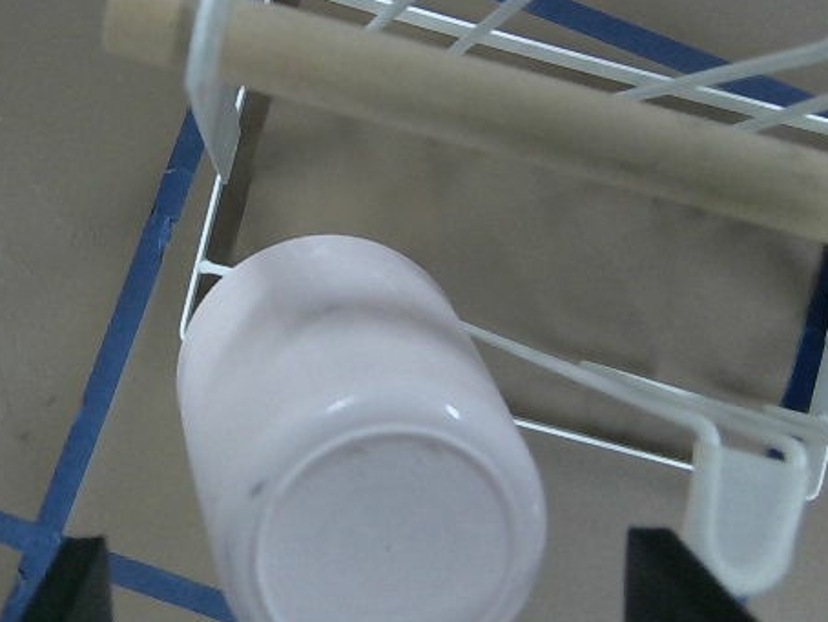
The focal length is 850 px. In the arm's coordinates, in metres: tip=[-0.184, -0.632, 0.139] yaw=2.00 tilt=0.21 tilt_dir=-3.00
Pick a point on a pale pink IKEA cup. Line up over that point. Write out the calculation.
Pale pink IKEA cup: pixel (358, 540)
Going straight down, the gripper lands at: (361, 551)
Error right in the picture: about -0.003 m
Error up in the picture: about 0.008 m
Picture right, in the arm's axes = (cos(yaw), sin(yaw)) = (cos(2.00), sin(2.00)) = (-0.416, 0.909)
Picture up, in the arm's axes = (-sin(yaw), cos(yaw)) = (-0.909, -0.416)
Move = error right * picture right + error up * picture up = -0.003 * (-0.416, 0.909) + 0.008 * (-0.909, -0.416) = (-0.006, -0.006) m
Goal = tip + move = (-0.184, -0.632) + (-0.006, -0.006) = (-0.190, -0.638) m
Distance to move = sqrt((-0.006)^2 + (-0.006)^2) = 0.008 m
Lined up to begin with (within 0.02 m)? 0.008 < 0.02, so yes
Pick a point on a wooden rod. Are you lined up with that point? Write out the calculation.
Wooden rod: pixel (531, 110)
Going straight down, the gripper lands at: (361, 551)
Error right in the picture: about 0.022 m
Error up in the picture: about 0.074 m
Picture right, in the arm's axes = (cos(yaw), sin(yaw)) = (cos(2.00), sin(2.00)) = (-0.416, 0.909)
Picture up, in the arm's axes = (-sin(yaw), cos(yaw)) = (-0.909, -0.416)
Move = error right * picture right + error up * picture up = 0.022 * (-0.416, 0.909) + 0.074 * (-0.909, -0.416) = (-0.076, -0.011) m
Goal = tip + move = (-0.184, -0.632) + (-0.076, -0.011) = (-0.260, -0.643) m
Distance to move = sqrt((-0.076)^2 + (-0.011)^2) = 0.077 m
Lined up (within 0.02 m)? 0.077 >= 0.02, so no
